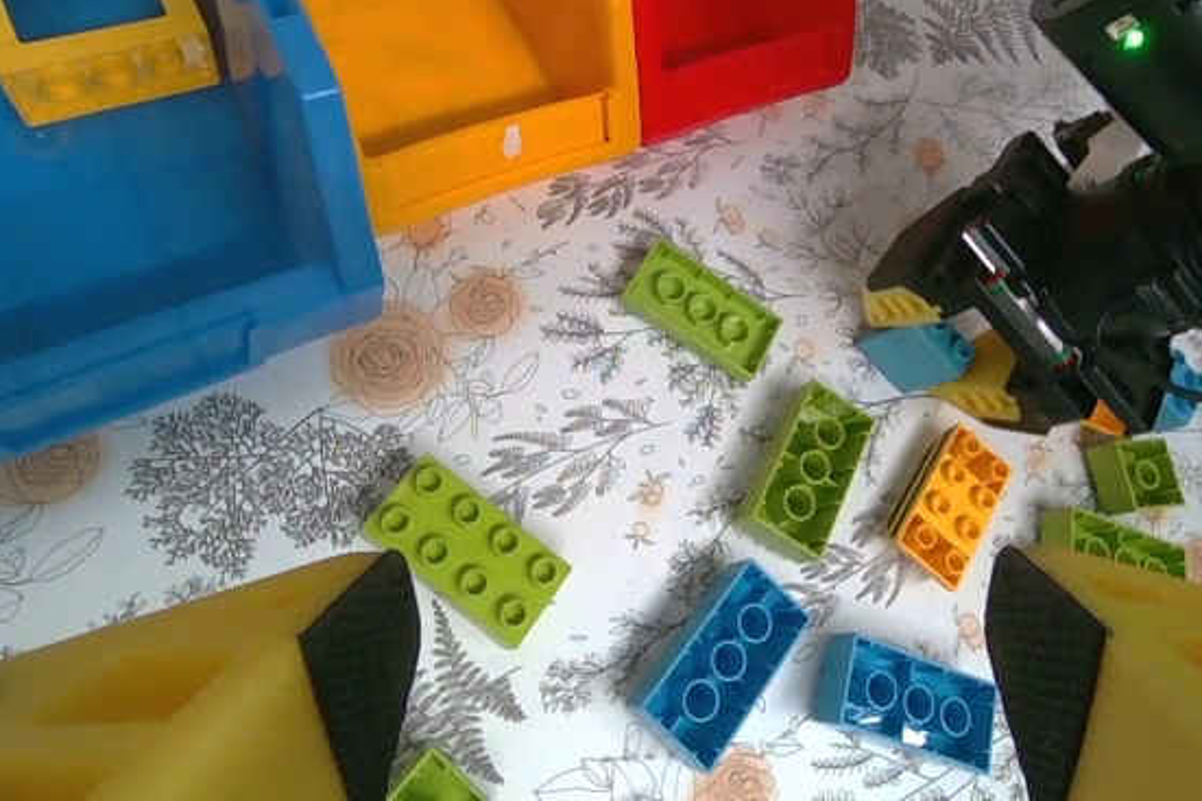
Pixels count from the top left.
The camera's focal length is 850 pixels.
Measured across, the orange lego seen at <943, 516> comes to thirty-four millimetres.
The real width of the lime green lego seen at <463, 544> is roughly thirty-one millimetres.
The object referred to as the lime green brick seen at <797, 496> is roughly sixty-eight millimetres long.
The span of the orange lego seen at <943, 516> along its longest direction is fifty-eight millimetres.
The camera sees the blue bin seen at <182, 238> at a depth of two hundred ninety-nine millimetres.
As the crow flies, the orange lego seen at <943, 516> to the blue bin seen at <182, 238> is three hundred six millimetres.
Relative to the camera, the lime green brick seen at <797, 496> sits at a depth of three hundred thirty millimetres.
The longest side of the lime green lego seen at <463, 544> is approximately sixty-two millimetres.
